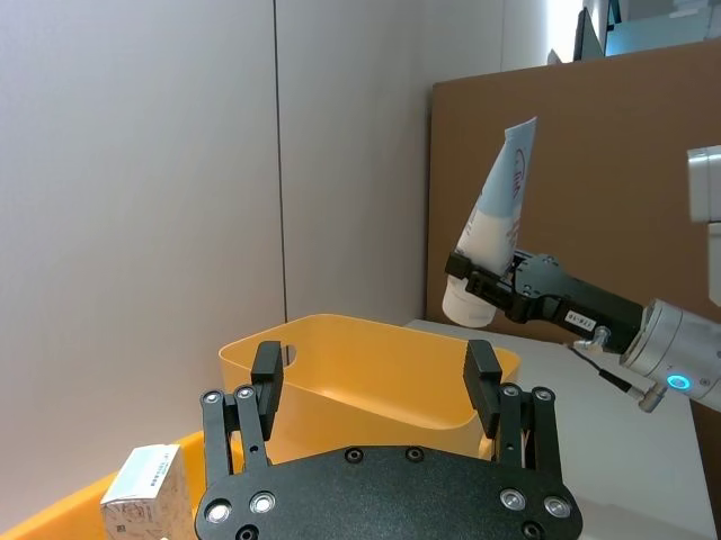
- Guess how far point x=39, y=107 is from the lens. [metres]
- around 0.354 metres
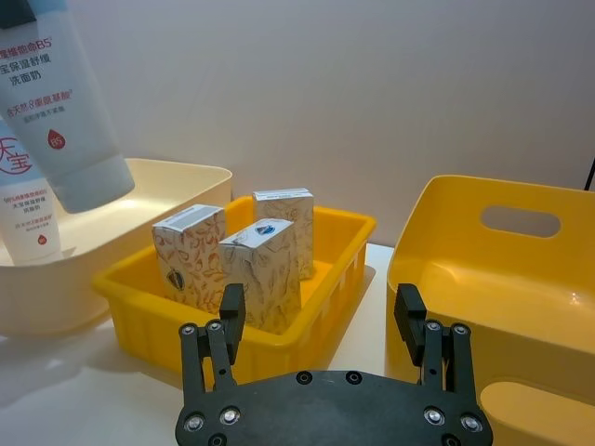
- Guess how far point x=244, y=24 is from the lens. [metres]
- around 0.486 metres
